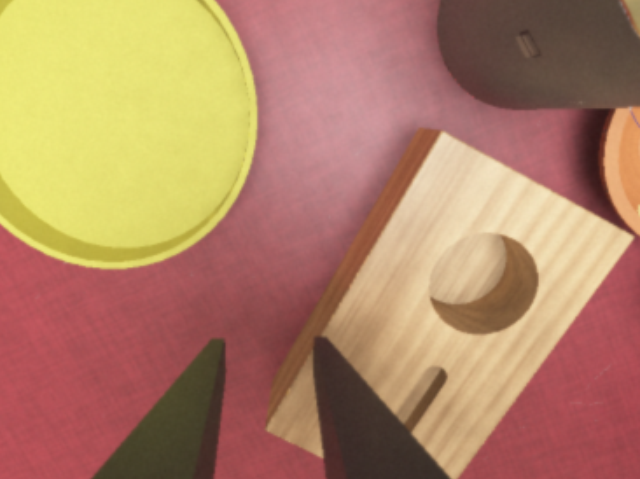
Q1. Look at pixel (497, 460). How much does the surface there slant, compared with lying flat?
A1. Approx. 0 degrees.

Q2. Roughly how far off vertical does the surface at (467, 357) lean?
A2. Approx. 90 degrees.

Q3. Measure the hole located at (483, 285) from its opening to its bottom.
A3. Approx. 1.2 inches.

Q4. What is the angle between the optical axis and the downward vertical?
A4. Approx. 14 degrees.

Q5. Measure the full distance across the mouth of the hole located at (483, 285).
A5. Approx. 1.5 inches.

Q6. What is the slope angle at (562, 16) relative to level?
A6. Approx. 90 degrees.

